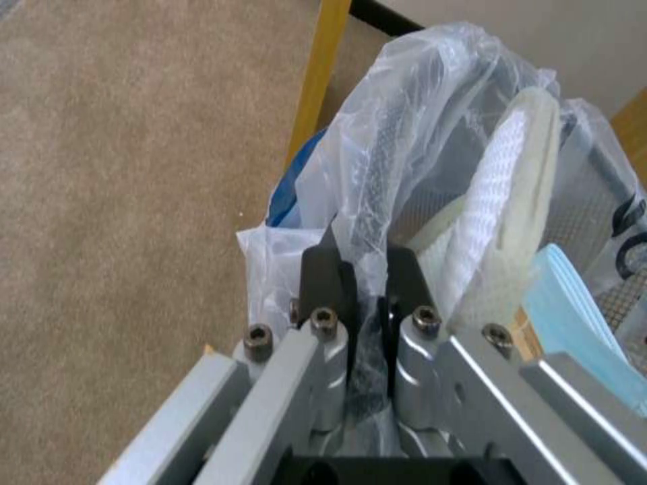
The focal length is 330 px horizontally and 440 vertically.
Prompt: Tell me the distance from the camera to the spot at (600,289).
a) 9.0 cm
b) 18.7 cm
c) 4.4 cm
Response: b

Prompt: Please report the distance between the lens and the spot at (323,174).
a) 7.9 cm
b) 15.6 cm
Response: b

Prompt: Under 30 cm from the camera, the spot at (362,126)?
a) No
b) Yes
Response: b

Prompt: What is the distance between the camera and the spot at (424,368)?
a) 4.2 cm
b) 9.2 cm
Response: b

